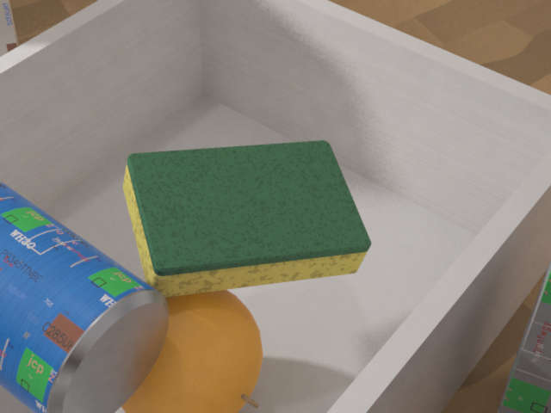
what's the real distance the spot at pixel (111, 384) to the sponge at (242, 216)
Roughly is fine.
108 mm
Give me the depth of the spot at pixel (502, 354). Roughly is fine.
534 mm
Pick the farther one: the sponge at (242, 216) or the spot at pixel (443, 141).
the spot at pixel (443, 141)
